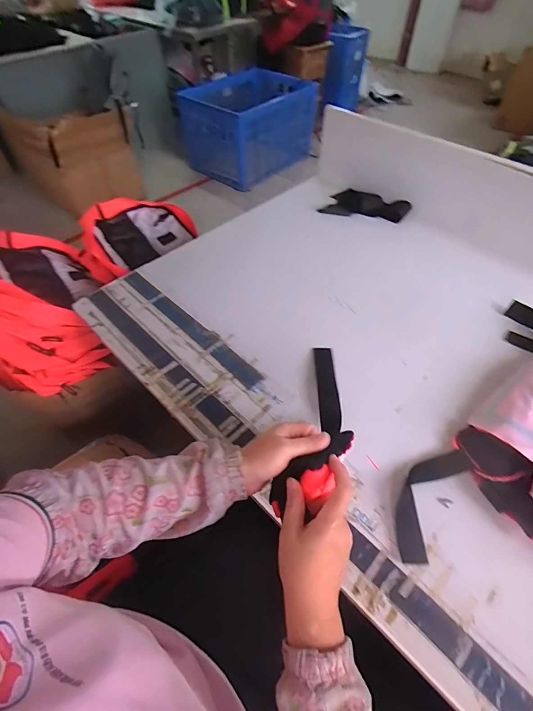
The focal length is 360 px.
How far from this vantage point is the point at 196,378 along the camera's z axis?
69.8 centimetres

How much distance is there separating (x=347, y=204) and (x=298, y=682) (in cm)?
112.0

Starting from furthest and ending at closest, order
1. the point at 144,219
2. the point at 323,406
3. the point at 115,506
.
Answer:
the point at 144,219 → the point at 323,406 → the point at 115,506

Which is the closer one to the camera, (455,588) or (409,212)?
(455,588)

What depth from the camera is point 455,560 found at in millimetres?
499

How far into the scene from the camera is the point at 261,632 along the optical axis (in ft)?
1.68

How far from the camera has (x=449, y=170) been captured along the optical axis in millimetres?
1021

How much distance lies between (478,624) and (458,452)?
0.739ft

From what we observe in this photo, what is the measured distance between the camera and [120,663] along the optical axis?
0.27 m

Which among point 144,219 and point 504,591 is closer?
point 504,591

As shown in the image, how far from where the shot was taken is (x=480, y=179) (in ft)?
3.23

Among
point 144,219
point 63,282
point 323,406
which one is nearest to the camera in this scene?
point 323,406

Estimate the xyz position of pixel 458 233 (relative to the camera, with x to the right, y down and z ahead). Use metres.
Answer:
(0.568, -0.361, 1.062)

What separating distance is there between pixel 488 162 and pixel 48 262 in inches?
50.01

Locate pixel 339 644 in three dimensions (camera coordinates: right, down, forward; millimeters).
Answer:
(65, 258, 322)

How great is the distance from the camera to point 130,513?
38.4 cm

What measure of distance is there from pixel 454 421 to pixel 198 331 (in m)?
0.52

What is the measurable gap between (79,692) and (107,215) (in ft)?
4.04

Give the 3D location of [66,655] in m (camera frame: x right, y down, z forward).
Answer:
(-0.140, 0.210, 0.252)

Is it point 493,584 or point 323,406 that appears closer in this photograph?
point 493,584

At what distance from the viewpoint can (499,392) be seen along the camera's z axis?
0.65 metres

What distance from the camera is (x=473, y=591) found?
1.565 feet

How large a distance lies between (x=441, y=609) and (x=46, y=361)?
3.059 feet
